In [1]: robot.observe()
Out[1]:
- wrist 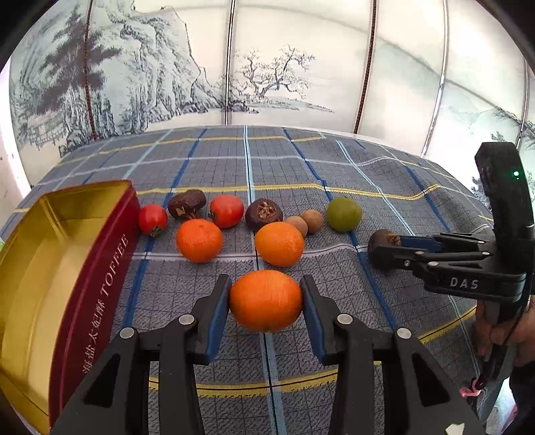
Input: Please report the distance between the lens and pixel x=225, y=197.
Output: 19.3 centimeters
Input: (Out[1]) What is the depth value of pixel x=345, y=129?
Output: 69.2 centimeters
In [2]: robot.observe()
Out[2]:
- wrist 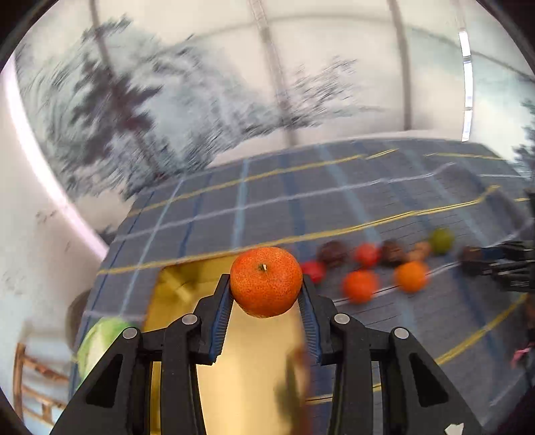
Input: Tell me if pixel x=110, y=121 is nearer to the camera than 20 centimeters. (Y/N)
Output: N
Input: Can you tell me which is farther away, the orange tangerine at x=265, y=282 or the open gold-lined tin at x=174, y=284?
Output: The open gold-lined tin
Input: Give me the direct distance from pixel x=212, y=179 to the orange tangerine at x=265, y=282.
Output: 46.6 centimeters
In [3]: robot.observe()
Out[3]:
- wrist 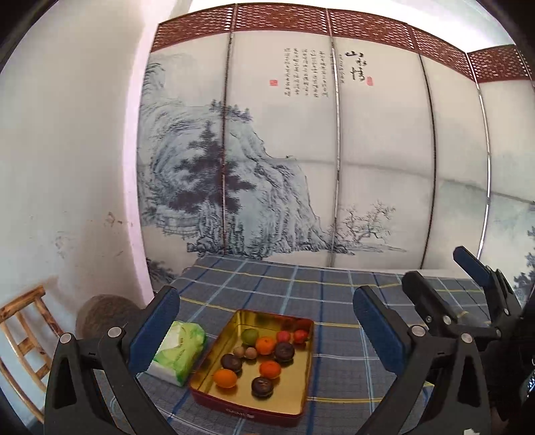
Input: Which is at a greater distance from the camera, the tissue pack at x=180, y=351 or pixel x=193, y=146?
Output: Pixel x=193, y=146
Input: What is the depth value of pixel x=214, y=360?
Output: 32.1 centimeters
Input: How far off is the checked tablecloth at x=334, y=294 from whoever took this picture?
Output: 58.5 centimeters
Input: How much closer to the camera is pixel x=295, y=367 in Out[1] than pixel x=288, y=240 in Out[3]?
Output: 79.8 centimeters
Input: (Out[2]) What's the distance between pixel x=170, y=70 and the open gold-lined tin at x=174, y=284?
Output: 59.9 centimeters
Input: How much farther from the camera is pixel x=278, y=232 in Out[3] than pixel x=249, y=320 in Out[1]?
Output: 81.4 centimeters
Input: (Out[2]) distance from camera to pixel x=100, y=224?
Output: 72.3 centimeters
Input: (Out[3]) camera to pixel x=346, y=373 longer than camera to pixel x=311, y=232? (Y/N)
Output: N
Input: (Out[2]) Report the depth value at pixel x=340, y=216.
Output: 30.8 centimeters
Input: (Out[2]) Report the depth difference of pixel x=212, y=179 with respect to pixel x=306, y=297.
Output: 42.0 centimeters
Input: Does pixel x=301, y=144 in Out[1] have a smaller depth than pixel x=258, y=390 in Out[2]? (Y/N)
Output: N
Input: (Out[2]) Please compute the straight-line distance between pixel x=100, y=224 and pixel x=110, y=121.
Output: 48.5 centimeters
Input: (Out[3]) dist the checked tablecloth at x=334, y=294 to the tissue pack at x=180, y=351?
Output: 46.5 centimeters
